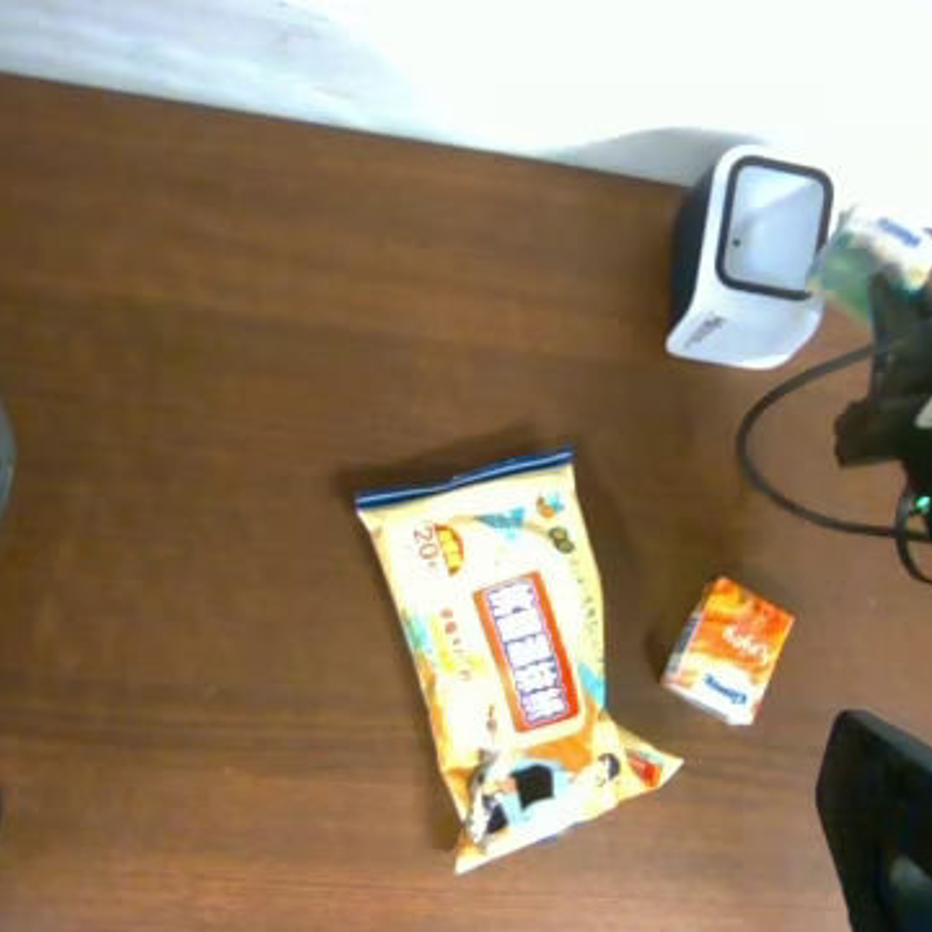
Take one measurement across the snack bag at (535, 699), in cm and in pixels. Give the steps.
Real span ≈ 20.8 cm
Opposite edges: (473, 471), (570, 823)
Span in pixels = sqrt((570 - 473)^2 + (823 - 471)^2) = 365 px
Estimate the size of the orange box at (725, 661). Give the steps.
Real span ≈ 7.7 cm
Opposite edges: (702, 707), (758, 598)
Span in pixels = sqrt((758 - 702)^2 + (707 - 598)^2) = 123 px
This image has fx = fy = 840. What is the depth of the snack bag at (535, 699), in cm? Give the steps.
Distance = focal length * real span / span in pixels = 840 * 20.8 / 365 = 47.9 cm
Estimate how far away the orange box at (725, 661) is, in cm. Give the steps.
Distance = focal length * real span / span in pixels = 840 * 7.7 / 123 = 52.6 cm
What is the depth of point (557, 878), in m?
0.489
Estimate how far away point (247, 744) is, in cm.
47.9
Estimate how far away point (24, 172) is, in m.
0.545
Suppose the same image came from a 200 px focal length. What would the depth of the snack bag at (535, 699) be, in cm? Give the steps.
Distance = focal length * real span / span in pixels = 200 * 20.8 / 365 = 11.4 cm
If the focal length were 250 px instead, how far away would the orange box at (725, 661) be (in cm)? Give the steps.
Distance = focal length * real span / span in pixels = 250 * 7.7 / 123 = 15.7 cm
